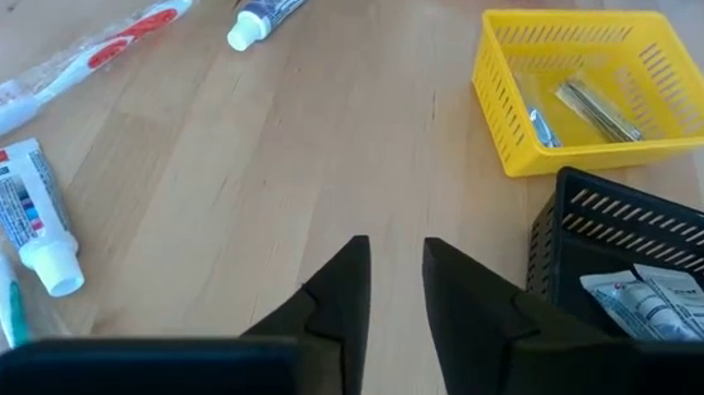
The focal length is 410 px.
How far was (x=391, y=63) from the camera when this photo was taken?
314mm

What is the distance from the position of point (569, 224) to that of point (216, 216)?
0.222m

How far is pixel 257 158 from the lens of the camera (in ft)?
0.867

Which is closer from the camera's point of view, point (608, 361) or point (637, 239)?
point (608, 361)

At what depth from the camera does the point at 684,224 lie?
0.783ft

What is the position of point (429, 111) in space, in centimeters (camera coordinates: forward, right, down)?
(30.0, 5.7, -6.4)

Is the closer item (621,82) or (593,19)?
(593,19)

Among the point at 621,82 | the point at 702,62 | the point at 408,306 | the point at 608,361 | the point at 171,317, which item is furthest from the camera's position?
the point at 702,62

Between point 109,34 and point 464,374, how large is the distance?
0.312m

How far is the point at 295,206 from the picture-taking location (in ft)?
0.835

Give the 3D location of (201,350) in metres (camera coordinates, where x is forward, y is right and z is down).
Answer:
(0.035, -0.013, 0.013)

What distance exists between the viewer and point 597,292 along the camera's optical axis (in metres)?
0.251

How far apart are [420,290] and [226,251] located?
0.115 m

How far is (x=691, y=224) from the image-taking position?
237 millimetres

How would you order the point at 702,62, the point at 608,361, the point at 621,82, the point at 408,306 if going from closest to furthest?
the point at 608,361 < the point at 408,306 < the point at 621,82 < the point at 702,62

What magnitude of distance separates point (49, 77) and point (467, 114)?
0.917 ft

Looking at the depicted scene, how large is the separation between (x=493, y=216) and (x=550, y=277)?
0.066 metres

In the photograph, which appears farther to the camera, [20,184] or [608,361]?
[20,184]

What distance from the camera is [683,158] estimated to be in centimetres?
32.0

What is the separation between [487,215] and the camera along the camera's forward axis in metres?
0.272

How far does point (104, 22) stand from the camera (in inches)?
11.43

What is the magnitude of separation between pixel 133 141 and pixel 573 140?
309 millimetres

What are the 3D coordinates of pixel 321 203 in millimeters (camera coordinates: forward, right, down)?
(258, -19, 4)
